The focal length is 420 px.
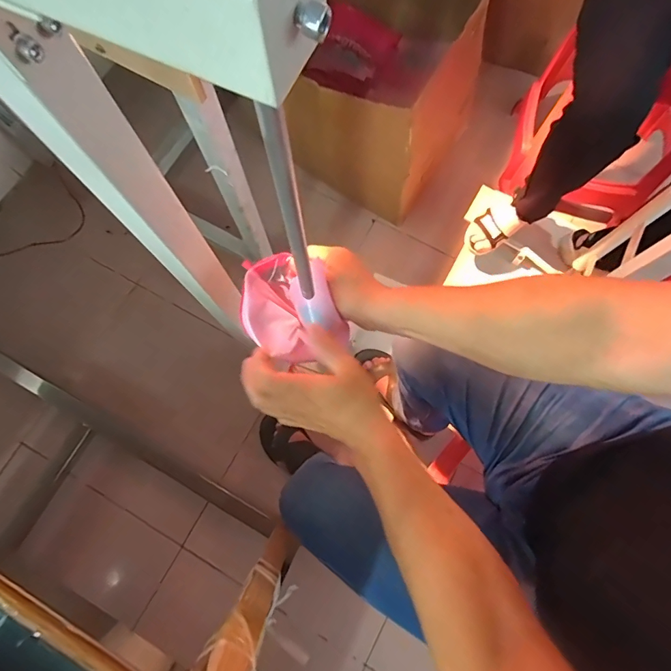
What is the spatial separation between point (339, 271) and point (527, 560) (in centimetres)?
36.4

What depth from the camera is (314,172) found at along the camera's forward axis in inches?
46.50

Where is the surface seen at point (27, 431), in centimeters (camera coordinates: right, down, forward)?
(-85.0, 26.6, 116.5)

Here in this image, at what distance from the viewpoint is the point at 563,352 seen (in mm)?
355

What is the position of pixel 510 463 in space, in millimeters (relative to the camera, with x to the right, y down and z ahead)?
(216, 158, 521)

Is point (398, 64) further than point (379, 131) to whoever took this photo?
Yes

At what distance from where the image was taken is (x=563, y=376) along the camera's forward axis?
36.9cm

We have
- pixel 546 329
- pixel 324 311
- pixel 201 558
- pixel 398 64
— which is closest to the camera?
pixel 546 329

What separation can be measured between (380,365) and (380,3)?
97.9cm

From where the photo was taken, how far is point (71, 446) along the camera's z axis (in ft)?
4.07

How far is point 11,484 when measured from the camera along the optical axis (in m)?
1.02

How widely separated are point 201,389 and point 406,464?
0.77 meters

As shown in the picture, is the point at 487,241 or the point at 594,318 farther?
the point at 487,241

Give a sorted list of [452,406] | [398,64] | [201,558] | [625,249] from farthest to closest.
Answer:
1. [398,64]
2. [201,558]
3. [625,249]
4. [452,406]

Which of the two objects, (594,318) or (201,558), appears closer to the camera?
(594,318)

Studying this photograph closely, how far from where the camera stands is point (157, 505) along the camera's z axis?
1.08 m

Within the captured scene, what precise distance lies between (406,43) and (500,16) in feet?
0.91

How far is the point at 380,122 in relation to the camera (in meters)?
0.90

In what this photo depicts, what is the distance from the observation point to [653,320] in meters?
0.30

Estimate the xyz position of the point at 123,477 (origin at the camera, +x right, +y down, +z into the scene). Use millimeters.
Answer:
(-559, 375, 1114)

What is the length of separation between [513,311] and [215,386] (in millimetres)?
838

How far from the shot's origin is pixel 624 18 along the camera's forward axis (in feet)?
2.31

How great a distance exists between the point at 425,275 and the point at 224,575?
95.7cm
